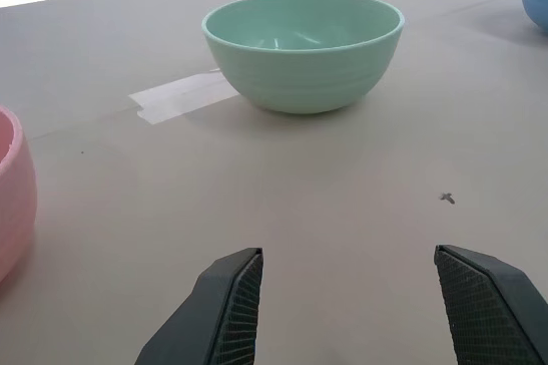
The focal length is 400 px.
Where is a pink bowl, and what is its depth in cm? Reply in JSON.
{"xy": [8, 203], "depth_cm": 14.9}
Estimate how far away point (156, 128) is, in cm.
28.6
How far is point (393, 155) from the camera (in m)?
0.24
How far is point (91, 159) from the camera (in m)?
0.26
